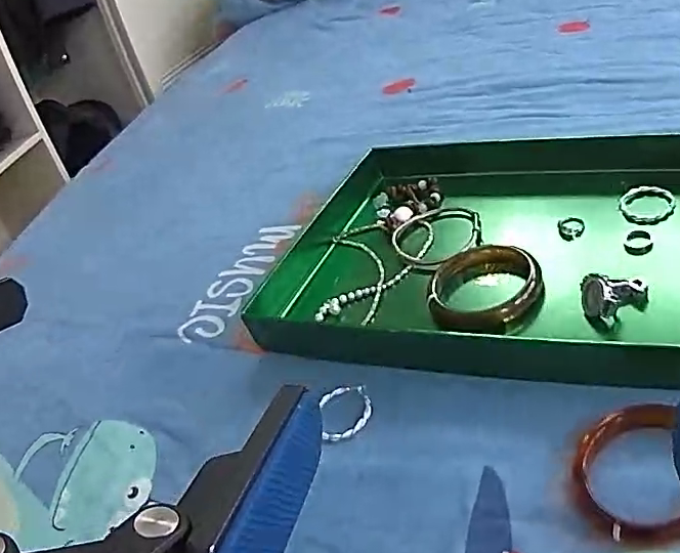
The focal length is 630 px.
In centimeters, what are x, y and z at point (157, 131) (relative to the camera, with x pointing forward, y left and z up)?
(101.0, 31.4, 23.1)

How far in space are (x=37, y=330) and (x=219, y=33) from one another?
1.199 m

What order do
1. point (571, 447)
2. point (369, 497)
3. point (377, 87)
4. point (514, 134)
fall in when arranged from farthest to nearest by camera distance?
point (377, 87) → point (514, 134) → point (369, 497) → point (571, 447)

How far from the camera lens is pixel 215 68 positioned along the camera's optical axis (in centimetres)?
121.3

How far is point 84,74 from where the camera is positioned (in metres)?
1.704

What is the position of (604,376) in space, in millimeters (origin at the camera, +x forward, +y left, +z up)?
(311, -138, -55)

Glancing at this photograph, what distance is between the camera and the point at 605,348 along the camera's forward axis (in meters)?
0.298

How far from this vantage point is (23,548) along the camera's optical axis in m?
0.402

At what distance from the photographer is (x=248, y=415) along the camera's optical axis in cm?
41.2

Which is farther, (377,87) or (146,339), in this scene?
(377,87)

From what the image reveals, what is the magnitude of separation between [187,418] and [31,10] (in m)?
1.399

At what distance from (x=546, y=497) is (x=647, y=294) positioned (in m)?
0.146

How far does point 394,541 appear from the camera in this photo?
298 millimetres

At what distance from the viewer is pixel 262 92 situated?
0.954 meters

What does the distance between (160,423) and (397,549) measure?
217mm

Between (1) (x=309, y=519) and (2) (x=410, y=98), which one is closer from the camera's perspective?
(1) (x=309, y=519)

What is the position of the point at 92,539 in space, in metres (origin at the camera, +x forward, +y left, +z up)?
(0.384, 0.178, -0.177)

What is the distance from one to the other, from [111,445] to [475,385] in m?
0.275

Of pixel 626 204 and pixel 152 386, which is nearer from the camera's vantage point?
pixel 626 204

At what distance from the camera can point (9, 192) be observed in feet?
5.213

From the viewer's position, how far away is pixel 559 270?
0.399 m

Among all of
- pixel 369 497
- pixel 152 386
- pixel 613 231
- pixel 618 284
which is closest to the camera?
pixel 369 497

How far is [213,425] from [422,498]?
16.7cm
